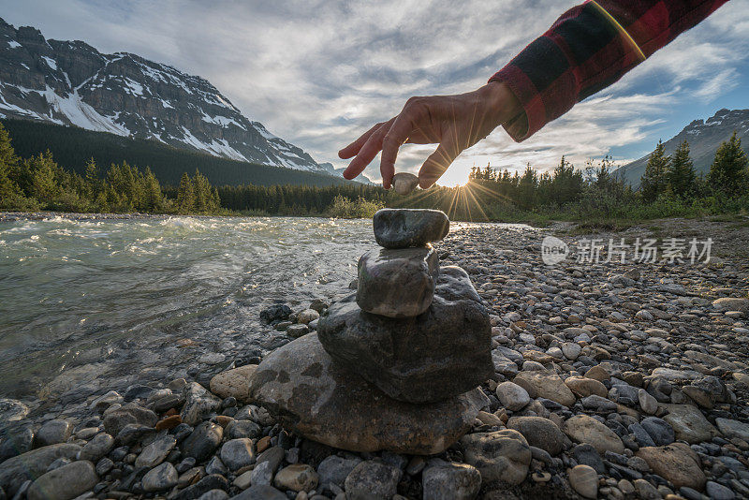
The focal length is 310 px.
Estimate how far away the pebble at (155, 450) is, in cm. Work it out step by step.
Edges: (135, 467), (175, 439)
Actual size ~ 4.7 cm
Size in the image = sqrt((175 - 135)**2 + (467 - 439)**2) = 49 px
Distance from the camera = focal length * actual size / size in the image = 310 * 4.7 / 49 = 29.7 cm
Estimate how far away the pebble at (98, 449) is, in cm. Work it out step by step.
Edges: (80, 460), (111, 435)
Actual size ~ 3.9 cm
Size in the image = sqrt((111 - 80)**2 + (460 - 435)**2) = 40 px
Distance from the camera = focal length * actual size / size in the image = 310 * 3.9 / 40 = 30.2 cm
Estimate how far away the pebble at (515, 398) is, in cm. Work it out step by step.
Edges: (502, 382), (522, 408)
Actual size ~ 3.8 cm
Size in the image = sqrt((522 - 502)**2 + (408 - 382)**2) = 33 px
Distance from the camera = focal length * actual size / size in the image = 310 * 3.8 / 33 = 35.7 cm
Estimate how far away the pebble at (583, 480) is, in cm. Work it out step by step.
Edges: (583, 464), (583, 497)
Actual size ~ 2.7 cm
Size in the image = 497 - 464 = 33 px
Distance from the camera = focal length * actual size / size in the image = 310 * 2.7 / 33 = 25.4 cm
